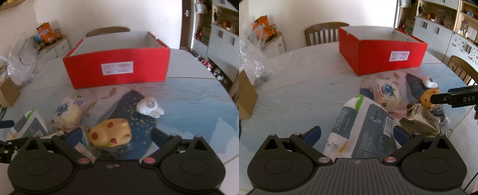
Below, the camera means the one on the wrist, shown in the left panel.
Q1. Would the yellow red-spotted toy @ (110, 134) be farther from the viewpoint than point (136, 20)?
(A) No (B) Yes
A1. (A)

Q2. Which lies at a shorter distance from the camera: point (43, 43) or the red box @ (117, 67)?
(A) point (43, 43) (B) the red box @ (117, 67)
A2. (B)

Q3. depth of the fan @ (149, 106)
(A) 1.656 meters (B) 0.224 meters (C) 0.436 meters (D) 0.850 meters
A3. (B)

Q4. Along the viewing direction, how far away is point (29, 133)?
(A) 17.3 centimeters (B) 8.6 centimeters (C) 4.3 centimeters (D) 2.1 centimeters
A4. (A)

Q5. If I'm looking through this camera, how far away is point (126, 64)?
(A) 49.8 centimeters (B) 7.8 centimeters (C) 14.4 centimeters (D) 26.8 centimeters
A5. (D)

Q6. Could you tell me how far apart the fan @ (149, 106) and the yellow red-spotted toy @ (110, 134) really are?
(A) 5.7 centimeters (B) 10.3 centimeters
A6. (B)

